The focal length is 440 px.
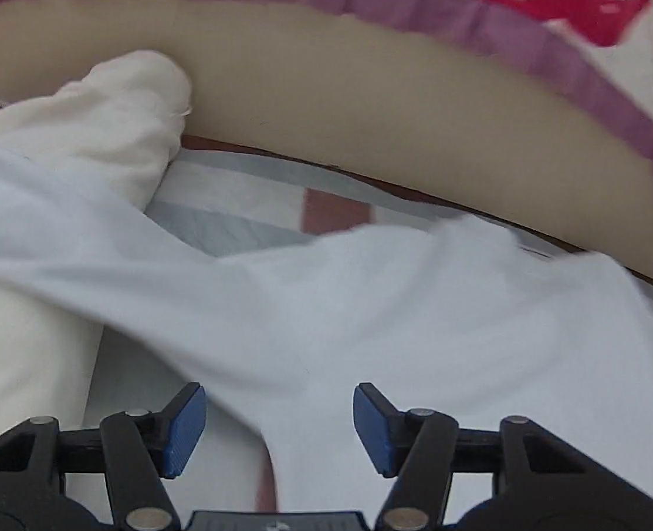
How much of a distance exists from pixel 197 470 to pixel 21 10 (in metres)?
0.469

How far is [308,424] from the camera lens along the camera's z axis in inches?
9.97

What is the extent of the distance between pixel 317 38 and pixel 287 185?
14.6cm

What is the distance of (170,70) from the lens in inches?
14.14

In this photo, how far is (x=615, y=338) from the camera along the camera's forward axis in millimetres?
410

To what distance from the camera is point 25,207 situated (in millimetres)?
212

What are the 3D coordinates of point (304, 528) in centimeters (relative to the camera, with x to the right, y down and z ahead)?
(-0.2, 4.0, 5.8)

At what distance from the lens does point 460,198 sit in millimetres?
492

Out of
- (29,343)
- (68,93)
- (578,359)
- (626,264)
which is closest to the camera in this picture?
(29,343)

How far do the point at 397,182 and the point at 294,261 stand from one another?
0.189 m

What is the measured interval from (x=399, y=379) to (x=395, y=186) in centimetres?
24.9

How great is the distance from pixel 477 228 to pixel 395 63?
0.192m

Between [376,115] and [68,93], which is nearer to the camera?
[68,93]

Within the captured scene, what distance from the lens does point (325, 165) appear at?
1.520 ft

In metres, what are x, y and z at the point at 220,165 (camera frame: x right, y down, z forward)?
(-0.102, -0.099, 0.416)

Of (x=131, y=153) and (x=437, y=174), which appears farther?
(x=437, y=174)

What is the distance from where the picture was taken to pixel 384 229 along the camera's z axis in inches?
15.90

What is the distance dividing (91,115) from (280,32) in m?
0.184

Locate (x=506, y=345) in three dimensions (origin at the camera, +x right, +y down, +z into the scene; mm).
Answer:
(151, 64, 340)

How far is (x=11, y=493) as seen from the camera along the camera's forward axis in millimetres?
53

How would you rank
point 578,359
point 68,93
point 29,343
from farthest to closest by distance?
point 578,359 → point 68,93 → point 29,343

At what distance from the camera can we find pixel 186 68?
0.388 m
